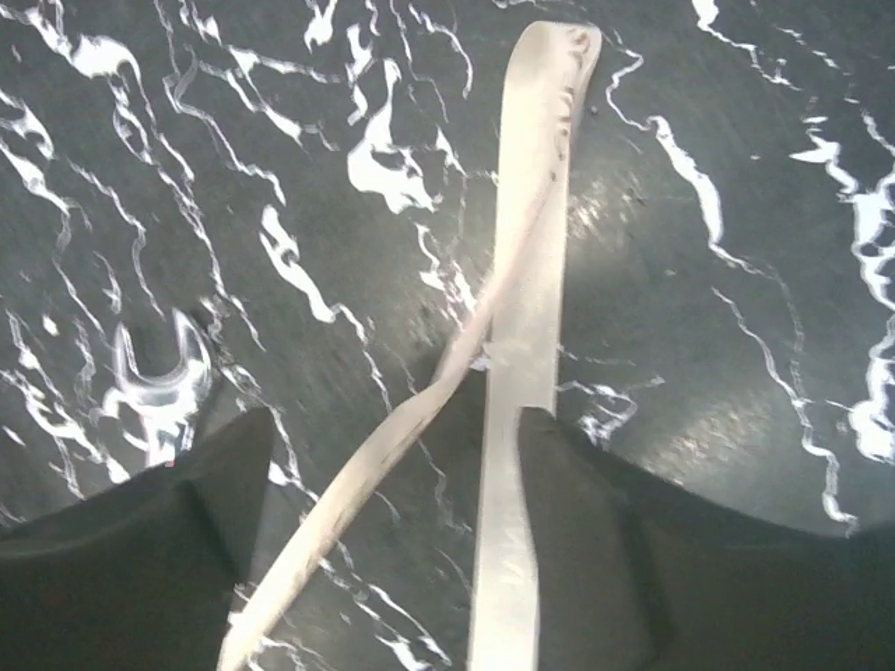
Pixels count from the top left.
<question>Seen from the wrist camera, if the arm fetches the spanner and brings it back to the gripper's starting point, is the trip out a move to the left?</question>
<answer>yes</answer>
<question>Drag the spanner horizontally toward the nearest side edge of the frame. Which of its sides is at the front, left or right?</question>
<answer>left</answer>
